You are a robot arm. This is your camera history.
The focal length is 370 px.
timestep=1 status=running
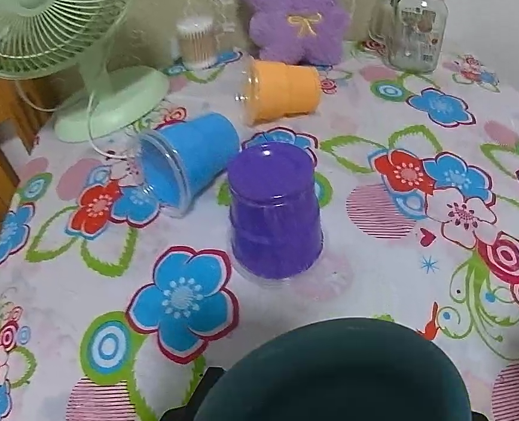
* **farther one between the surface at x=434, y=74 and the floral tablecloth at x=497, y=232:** the surface at x=434, y=74
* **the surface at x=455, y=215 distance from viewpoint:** 0.285 meters
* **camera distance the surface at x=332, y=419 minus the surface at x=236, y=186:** -0.148 meters
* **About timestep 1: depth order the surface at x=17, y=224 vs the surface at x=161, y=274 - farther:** the surface at x=17, y=224
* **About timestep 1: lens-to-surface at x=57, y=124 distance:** 0.463 meters
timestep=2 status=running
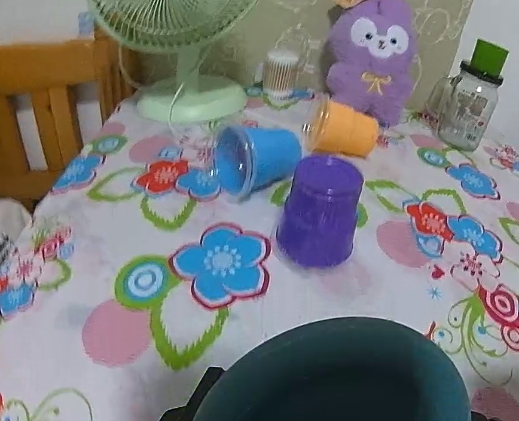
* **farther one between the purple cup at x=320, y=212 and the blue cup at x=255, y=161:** the blue cup
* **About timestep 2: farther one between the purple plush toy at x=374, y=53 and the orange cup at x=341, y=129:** the purple plush toy
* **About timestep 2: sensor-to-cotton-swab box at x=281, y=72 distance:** 0.586 meters
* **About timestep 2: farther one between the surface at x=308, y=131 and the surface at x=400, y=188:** the surface at x=308, y=131
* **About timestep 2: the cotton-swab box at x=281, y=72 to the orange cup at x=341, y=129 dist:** 0.216 meters
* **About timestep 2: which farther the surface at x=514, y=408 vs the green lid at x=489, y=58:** the green lid at x=489, y=58
